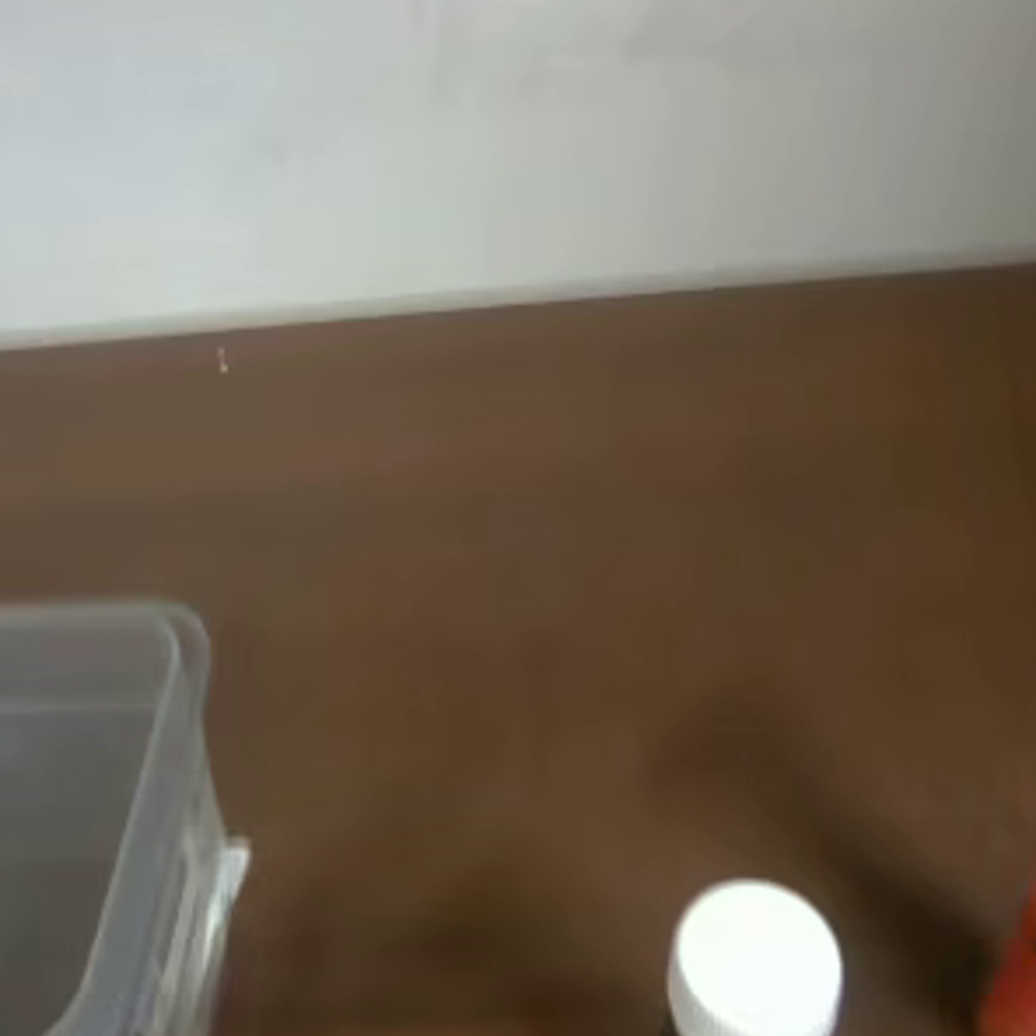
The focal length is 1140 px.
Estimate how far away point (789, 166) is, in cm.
59.4
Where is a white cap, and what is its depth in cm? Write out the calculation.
Pixel: (757, 953)
Opposite edges: (670, 983), (841, 983)
Size in the image = 841 - 670 = 171 px
Actual size ≈ 2.9 cm
Depth = focal length * actual size / size in the image = 1140 * 2.9 / 171 = 19.3 cm
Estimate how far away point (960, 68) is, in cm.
56.5
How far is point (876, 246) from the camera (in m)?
0.62
